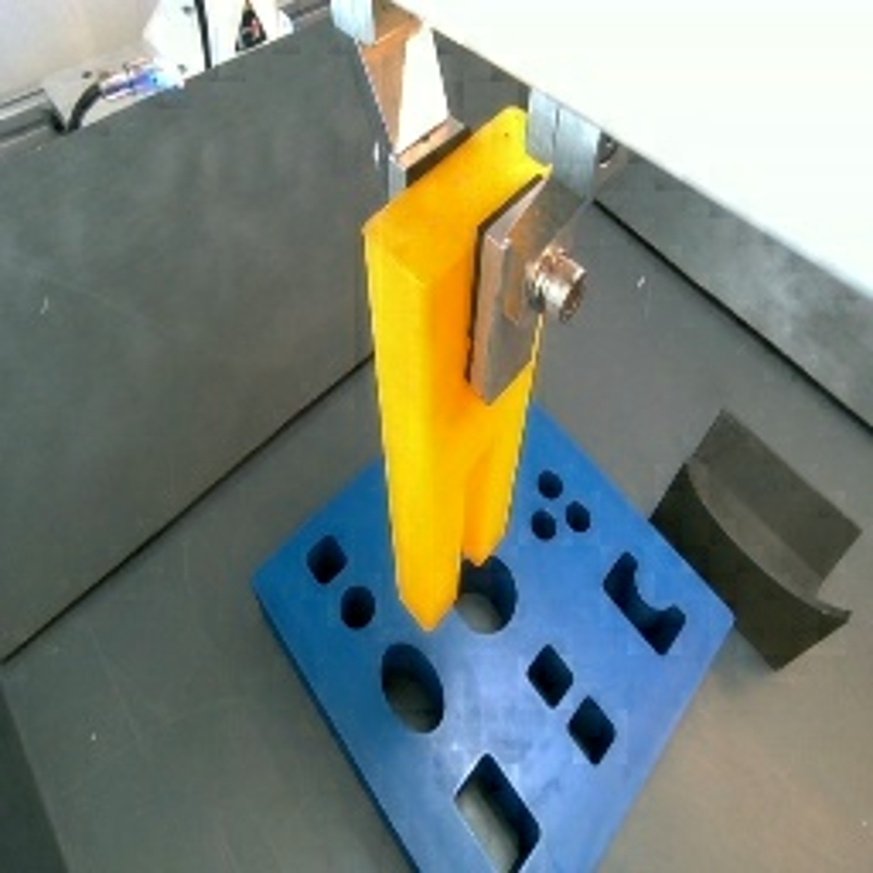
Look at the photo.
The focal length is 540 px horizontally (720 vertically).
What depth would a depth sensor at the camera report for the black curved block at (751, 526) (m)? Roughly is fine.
about 0.44 m
